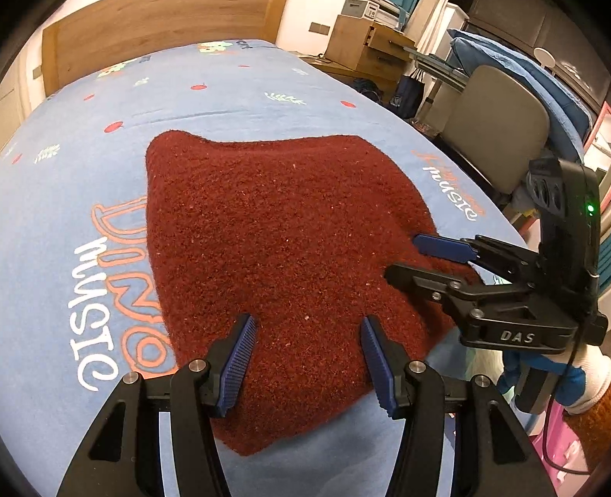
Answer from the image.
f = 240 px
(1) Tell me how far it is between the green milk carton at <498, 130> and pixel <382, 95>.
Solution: not in this picture
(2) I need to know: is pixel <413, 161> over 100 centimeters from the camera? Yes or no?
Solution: no
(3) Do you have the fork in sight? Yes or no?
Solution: no
